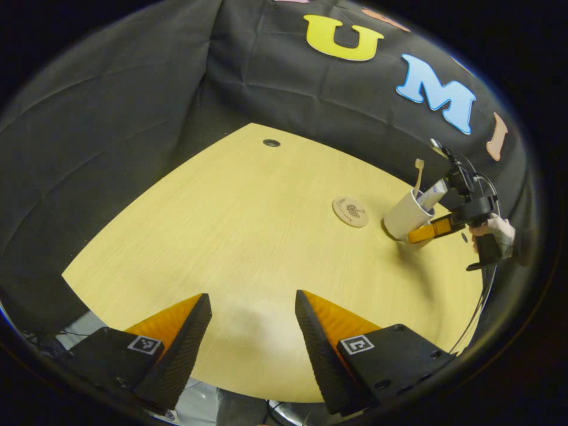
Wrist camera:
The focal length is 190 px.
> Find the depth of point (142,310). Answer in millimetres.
196 millimetres from the camera.
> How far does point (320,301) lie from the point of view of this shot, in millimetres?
That's 124 millimetres.
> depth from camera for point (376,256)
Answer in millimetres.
That's 391 millimetres.
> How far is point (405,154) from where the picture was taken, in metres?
Around 0.649 metres.
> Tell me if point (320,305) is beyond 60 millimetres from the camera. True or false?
True.
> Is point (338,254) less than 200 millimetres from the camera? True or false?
False.
